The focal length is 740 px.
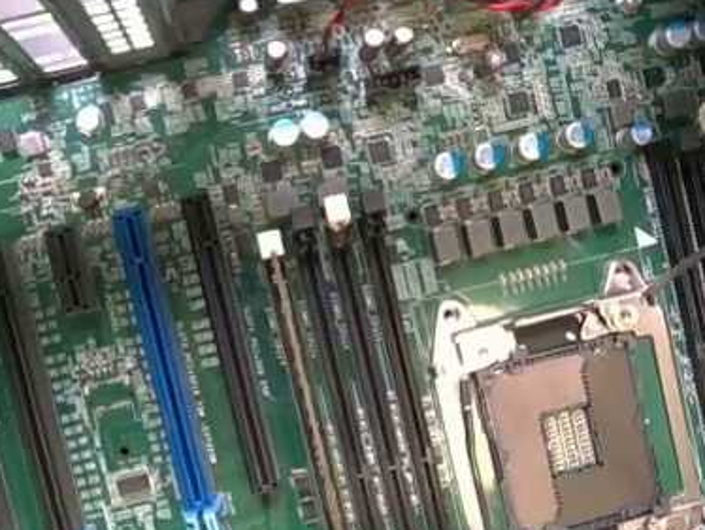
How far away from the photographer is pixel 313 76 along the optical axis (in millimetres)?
230

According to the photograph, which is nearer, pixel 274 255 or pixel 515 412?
pixel 274 255

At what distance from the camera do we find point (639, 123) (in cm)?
23.7

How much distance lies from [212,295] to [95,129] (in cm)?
6.2

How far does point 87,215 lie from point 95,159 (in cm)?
1.7

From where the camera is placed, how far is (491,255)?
237 mm

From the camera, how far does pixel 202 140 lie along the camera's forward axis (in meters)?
0.226

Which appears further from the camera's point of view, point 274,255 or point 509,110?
point 509,110

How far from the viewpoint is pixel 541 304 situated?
0.786 ft

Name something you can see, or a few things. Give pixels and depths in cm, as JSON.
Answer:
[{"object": "motherboard", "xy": [519, 78], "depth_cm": 23.9}]

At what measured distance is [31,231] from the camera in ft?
0.714

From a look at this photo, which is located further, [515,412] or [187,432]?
[515,412]

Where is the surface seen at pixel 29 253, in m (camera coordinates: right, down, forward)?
(-0.098, -0.003, 0.218)

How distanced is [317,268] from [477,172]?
59 millimetres

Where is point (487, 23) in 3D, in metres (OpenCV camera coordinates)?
(0.042, -0.075, 0.238)

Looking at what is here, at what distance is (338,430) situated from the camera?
0.229 meters

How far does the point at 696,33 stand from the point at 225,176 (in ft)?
0.497

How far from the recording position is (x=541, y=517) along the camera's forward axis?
9.34 inches
